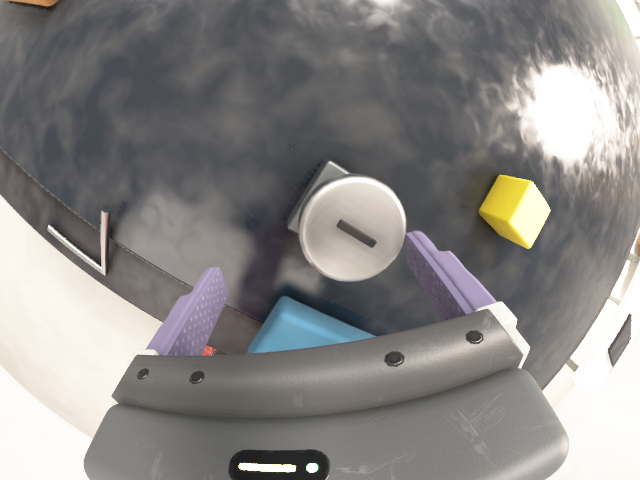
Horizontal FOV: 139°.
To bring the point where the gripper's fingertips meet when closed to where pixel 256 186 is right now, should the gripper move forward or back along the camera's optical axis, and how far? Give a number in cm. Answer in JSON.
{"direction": "forward", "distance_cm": 5.3}

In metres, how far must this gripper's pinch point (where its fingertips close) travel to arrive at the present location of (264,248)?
0.083

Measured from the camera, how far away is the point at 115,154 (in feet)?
0.584

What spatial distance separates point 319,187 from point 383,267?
0.207ft

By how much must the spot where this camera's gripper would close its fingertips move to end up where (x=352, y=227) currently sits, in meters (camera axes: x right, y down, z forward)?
(0.023, -0.022, -0.006)

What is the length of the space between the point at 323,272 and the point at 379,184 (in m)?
0.061

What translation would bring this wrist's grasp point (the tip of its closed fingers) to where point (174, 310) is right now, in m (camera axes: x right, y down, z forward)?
(-0.067, 0.020, -0.039)

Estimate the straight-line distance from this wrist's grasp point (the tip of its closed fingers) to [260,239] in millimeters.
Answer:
83

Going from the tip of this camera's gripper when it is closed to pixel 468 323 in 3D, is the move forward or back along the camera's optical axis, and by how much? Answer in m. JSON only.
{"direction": "back", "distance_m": 0.094}

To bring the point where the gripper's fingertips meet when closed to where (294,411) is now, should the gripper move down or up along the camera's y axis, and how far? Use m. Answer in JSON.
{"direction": "down", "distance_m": 0.021}

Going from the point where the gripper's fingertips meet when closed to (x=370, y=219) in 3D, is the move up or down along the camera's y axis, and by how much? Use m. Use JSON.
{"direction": "up", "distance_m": 0.027}

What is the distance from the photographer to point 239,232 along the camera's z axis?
0.215 meters

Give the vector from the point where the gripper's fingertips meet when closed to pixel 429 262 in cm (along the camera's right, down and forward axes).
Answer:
(5.4, -0.5, -4.1)

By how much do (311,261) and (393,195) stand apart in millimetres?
61

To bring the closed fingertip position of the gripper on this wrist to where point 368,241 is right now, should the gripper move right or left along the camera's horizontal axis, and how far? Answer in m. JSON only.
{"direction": "right", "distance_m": 0.032}

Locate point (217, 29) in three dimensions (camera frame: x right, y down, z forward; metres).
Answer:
(-0.085, -0.174, 0.157)

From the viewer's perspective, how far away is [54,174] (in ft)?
0.556

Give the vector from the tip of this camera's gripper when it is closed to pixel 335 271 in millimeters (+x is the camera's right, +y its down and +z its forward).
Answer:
(14, 4, 6)

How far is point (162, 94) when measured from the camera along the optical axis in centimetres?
16.9

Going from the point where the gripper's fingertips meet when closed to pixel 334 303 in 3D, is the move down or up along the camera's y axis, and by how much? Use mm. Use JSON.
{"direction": "down", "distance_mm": 46}
